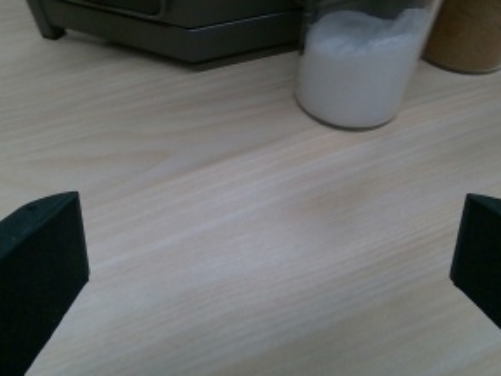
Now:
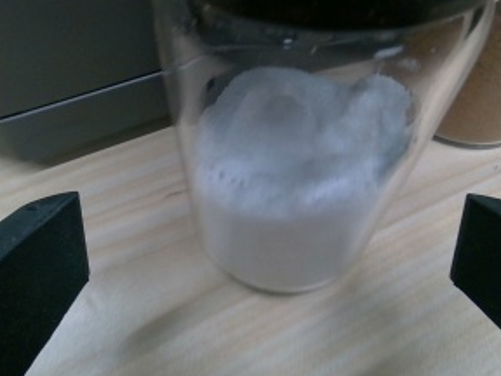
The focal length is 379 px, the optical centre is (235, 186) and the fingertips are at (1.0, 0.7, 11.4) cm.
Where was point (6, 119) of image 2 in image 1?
[194, 29]
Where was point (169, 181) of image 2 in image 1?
[277, 81]
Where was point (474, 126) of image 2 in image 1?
[467, 56]
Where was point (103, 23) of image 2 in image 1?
out of view
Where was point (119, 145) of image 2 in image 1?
[246, 62]
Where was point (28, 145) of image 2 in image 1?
[201, 49]
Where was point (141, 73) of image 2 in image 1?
[273, 11]
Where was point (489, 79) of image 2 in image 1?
[476, 24]
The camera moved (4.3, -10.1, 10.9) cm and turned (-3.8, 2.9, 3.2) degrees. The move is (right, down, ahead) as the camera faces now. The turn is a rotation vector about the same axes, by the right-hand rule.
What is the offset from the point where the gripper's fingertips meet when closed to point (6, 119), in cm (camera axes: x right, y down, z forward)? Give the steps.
In image 1: (194, 29)
Lens distortion: small
With the camera's turn undone = (194, 29) rotated by (3.8, -2.9, -3.2) degrees = (163, 1)
Disparity in x = 163 - 6 = 157 px
Pixels from centre = 163 - 235 = -72 px
Depth = (focal length * move right - pixels from centre * move ahead) / disparity = (379 * 4.3 - (-72) * 10.9) / 157 = (1629.7 - (-784.8)) / 157 = 2414.5 / 157 = 15.4 cm
Right of the camera = (x - centre x) * depth / focal length = (6 - 235) * 15.4 / 379 = -9.3 cm
Down from the camera = (y - centre y) * depth / focal length = (119 - 186) * 15.4 / 379 = -2.7 cm
Offset = (right, down, depth) - fingertips = (-9.3, -2.7, 15.4) - (1.0, 0.7, 11.4) = (-10.3, -3.4, 4.0) cm
Is that point where the fingertips would close? no
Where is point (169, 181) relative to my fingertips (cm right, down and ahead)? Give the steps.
In image 1: (277, 81)
Lens distortion: small
With the camera's turn undone = (277, 81) rotated by (3.8, -2.9, -3.2) degrees = (252, 52)
Disparity in y = 52 - 181 = -129 px
Pixels from centre = 52 - 186 = -134 px
Depth = (focal length * move down - pixels from centre * move ahead) / disparity = (379 * (-10.1) - (-134) * 10.9) / (-129) = (-3827.9 - (-1460.6)) / (-129) = -2367.3 / (-129) = 18.4 cm
Right of the camera = (x - centre x) * depth / focal length = (169 - 235) * 18.4 / 379 = -3.2 cm
Down from the camera = (y - centre y) * depth / focal length = (181 - 186) * 18.4 / 379 = -0.2 cm
Offset = (right, down, depth) - fingertips = (-3.2, -0.2, 18.4) - (1.0, 0.7, 11.4) = (-4.2, -0.9, 7.0) cm
Is that point where the fingertips would close? no
